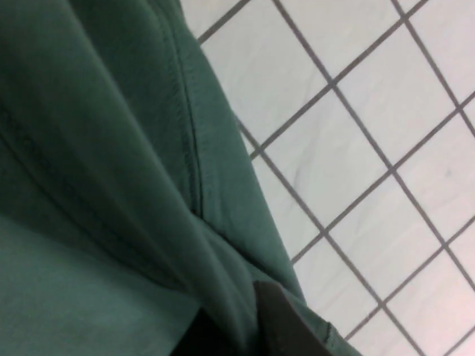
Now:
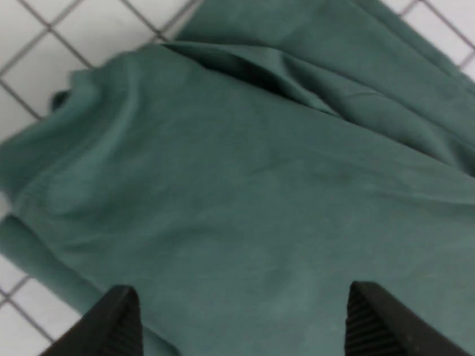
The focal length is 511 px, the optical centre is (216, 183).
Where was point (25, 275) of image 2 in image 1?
out of view
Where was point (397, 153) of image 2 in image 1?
out of view
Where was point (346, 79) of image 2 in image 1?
out of view
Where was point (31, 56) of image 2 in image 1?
out of view
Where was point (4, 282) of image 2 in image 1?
out of view
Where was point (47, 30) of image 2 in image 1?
out of view
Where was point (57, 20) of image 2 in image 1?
out of view
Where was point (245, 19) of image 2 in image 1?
out of view
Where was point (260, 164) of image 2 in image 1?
out of view
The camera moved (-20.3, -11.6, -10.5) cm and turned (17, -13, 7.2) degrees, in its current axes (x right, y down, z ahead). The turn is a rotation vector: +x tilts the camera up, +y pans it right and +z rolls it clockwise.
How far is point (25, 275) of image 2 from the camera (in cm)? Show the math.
Same point in image 1: out of view, so can't triangulate
Depth by eye ≈ 28.8 cm
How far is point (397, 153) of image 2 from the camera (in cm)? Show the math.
Same point in image 1: out of view, so can't triangulate
Depth by eye ≈ 29.4 cm
